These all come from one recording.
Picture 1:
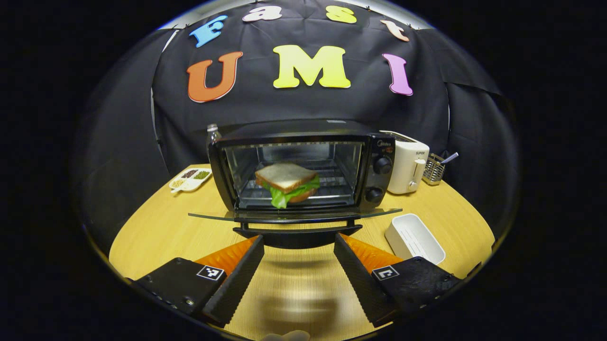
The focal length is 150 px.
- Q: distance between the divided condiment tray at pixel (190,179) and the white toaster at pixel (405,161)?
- 653 mm.
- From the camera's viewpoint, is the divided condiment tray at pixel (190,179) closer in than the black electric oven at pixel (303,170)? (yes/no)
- No.
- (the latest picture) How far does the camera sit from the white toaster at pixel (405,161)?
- 297 mm.
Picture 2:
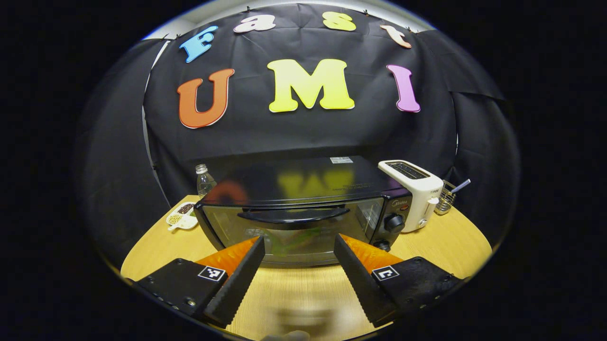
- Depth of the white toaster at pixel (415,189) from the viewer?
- 241 mm.
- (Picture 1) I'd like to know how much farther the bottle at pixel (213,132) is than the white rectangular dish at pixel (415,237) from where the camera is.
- 151 mm.
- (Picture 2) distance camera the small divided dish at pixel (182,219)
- 362 mm.
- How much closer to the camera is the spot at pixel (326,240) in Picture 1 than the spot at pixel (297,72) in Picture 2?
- 334 mm.
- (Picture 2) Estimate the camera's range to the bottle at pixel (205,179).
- 325 mm.
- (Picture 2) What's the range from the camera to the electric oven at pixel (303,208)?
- 169 mm.
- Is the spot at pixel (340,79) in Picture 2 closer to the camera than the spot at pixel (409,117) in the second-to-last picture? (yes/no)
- Yes.
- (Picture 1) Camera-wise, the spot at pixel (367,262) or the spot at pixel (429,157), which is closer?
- The spot at pixel (367,262).
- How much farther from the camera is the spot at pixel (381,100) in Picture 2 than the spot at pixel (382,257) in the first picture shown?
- 423 mm.
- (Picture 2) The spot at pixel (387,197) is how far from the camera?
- 167 mm.
